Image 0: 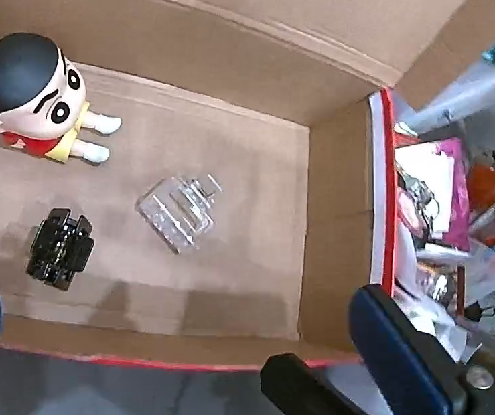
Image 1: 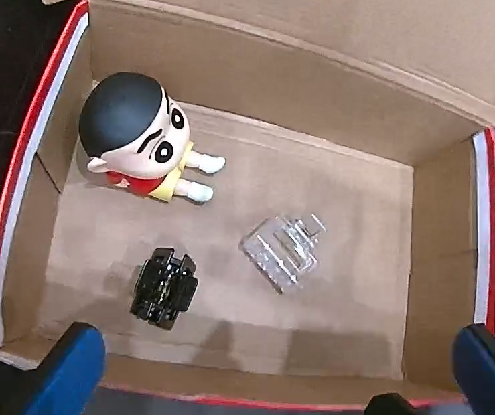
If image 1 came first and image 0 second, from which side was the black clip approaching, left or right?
right
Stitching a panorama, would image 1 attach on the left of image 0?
yes
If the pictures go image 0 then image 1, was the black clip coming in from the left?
yes
